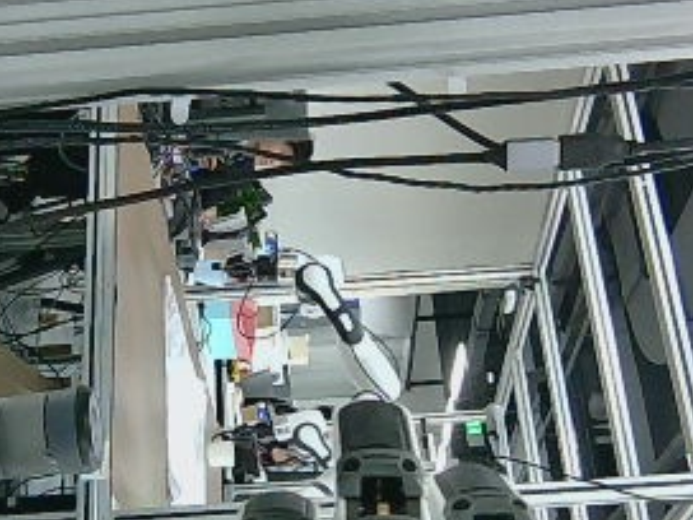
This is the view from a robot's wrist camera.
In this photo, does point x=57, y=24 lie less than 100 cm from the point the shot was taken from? Yes
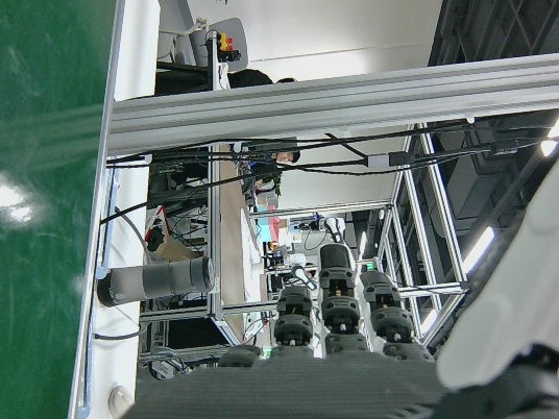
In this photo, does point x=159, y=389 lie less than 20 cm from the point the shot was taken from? Yes
